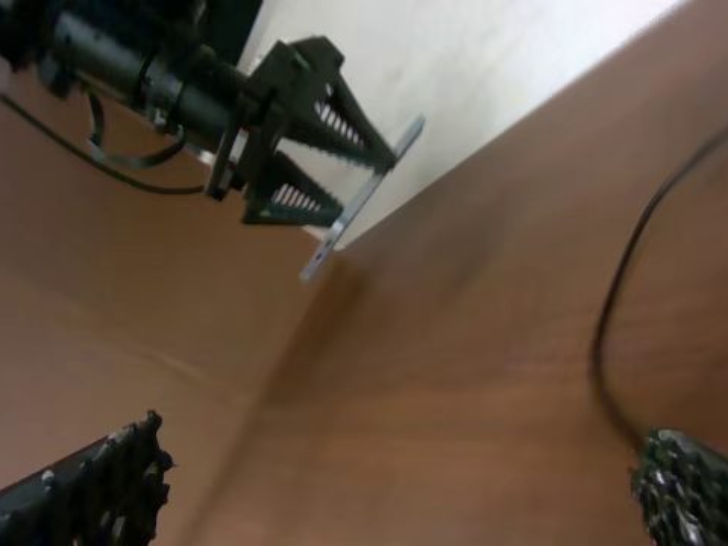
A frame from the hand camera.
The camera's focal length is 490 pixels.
1. How much is the distance from the spot at <96, 411> to the spot at <247, 234>, in cm?
43.6 centimetres
2. How much is the distance from the spot at <548, 375> to the spot at <715, 373>, in cm?
11.5 centimetres
3. How much is the distance from the spot at <651, 301> to the spot at <287, 272>, in cm?
87.6 centimetres
4. The spot at <715, 373> — depth, in cm?
22.8 centimetres
5. Find the depth of the spot at <489, 261>. Report lengths in cm.
50.2 centimetres
6. Looking at this photo, is the spot at <247, 234> or the spot at <548, 375> farther from where the picture was taken?
the spot at <247, 234>
7. What's the distance to the spot at <651, 301> from the camera position, in cm?
28.9 centimetres
